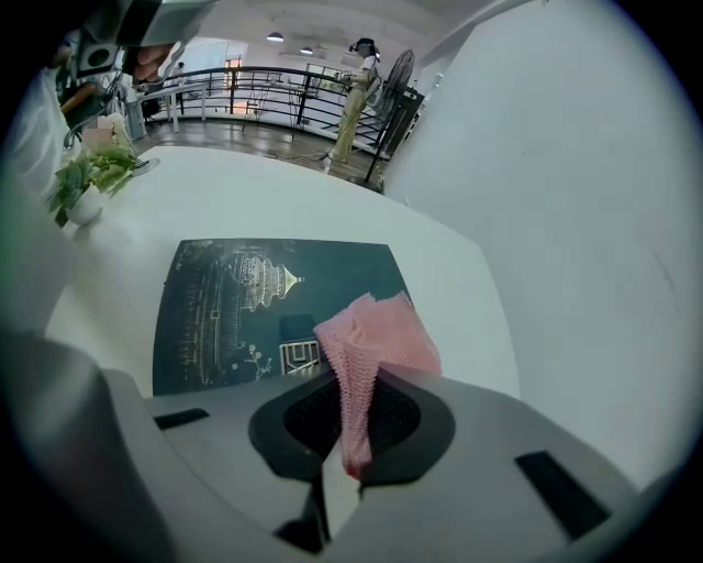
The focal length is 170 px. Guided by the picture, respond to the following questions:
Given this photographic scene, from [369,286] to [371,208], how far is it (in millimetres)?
151

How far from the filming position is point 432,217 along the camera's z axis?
0.75m

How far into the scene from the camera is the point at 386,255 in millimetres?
177

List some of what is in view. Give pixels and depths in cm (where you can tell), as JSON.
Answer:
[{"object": "dark notebook", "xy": [225, 313], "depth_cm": 9.4}, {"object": "pink cloth", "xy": [376, 339]}]

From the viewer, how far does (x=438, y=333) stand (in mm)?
166

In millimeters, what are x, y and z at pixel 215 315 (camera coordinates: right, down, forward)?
(-92, 23, 91)

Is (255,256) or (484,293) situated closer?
(255,256)

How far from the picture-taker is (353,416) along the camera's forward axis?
0.08 meters

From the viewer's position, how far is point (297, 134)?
2.19 metres

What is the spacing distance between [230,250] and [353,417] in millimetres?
152

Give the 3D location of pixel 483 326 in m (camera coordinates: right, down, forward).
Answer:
(0.187, 0.067, 0.202)

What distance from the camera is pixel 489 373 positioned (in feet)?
0.54

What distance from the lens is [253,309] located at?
0.10 metres

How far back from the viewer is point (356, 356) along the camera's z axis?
0.09 meters

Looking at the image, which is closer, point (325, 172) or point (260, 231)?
point (260, 231)

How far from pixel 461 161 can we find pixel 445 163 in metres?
0.16

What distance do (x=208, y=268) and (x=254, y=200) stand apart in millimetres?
109
